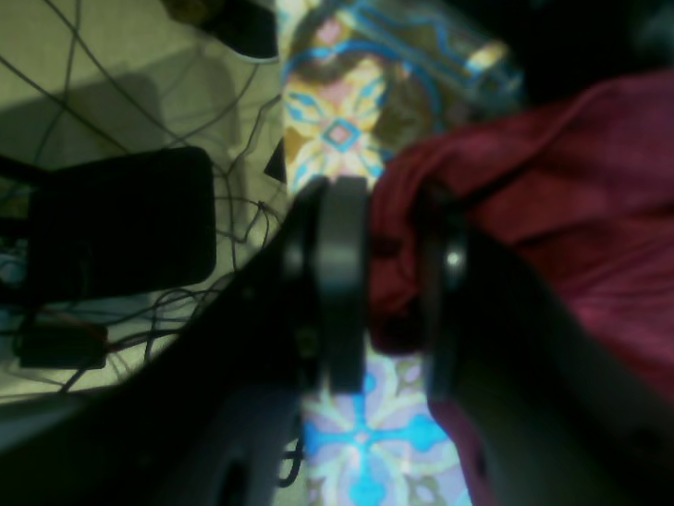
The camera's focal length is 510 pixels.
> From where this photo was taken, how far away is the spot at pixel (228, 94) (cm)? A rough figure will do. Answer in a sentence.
The spot at pixel (228, 94) is at a depth of 118 centimetres.
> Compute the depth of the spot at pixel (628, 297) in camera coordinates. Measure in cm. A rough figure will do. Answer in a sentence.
The spot at pixel (628, 297) is at a depth of 15 centimetres.
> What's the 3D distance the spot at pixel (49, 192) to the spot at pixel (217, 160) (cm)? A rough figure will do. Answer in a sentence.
A string stretched from the spot at pixel (49, 192) to the spot at pixel (217, 160) would measure 40 centimetres.
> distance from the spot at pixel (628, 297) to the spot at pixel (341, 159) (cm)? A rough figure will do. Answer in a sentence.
The estimated distance from the spot at pixel (341, 159) to the spot at pixel (628, 297) is 12 centimetres.
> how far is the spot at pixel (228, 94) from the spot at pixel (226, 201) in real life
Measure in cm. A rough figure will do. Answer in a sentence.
distance from the spot at pixel (226, 201) to the spot at pixel (228, 94) is roughly 25 centimetres
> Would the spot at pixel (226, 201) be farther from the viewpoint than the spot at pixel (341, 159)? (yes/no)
yes
